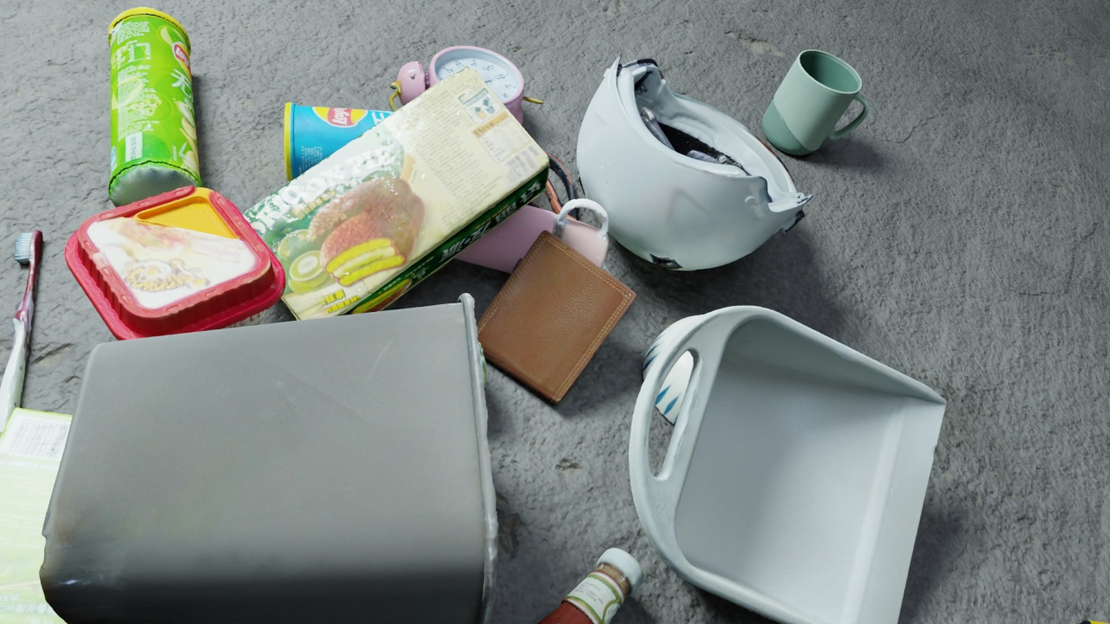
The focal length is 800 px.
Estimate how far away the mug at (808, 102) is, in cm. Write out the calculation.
Edges: (843, 60), (786, 154)
True span parallel to the image plane ≈ 13.6 cm
Span in the image = sqrt((843 - 786)^2 + (154 - 60)^2) = 110 px
Distance = focal length * true span / span in the image = 800 * 13.6 / 110 = 98.9 cm
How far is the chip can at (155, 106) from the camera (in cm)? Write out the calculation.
Edges: (138, 7), (154, 196)
True span parallel to the image plane ≈ 16.8 cm
Span in the image = sqrt((154 - 138)^2 + (196 - 7)^2) = 190 px
Distance = focal length * true span / span in the image = 800 * 16.8 / 190 = 70.7 cm
